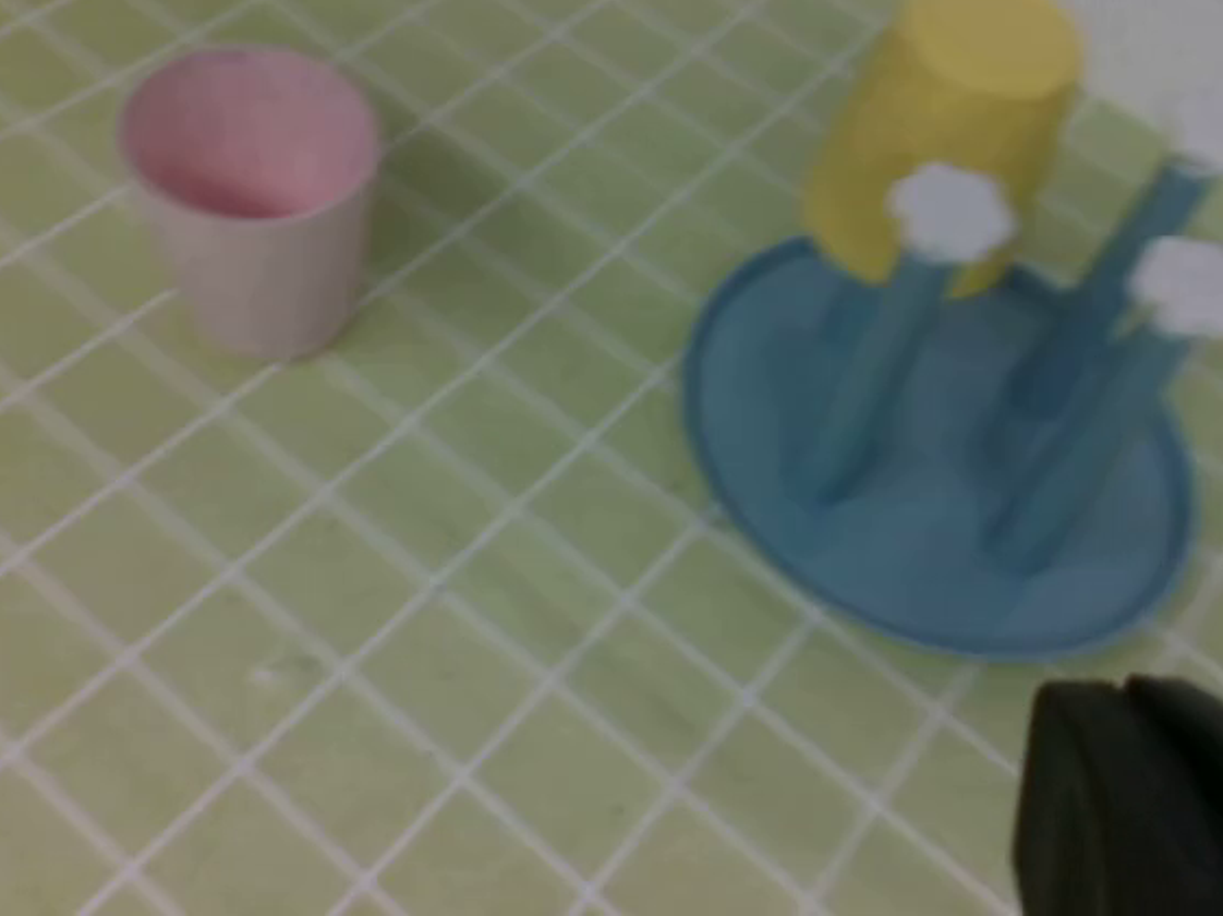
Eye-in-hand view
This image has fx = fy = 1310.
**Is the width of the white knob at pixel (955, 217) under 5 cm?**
yes

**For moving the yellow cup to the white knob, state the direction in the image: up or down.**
down

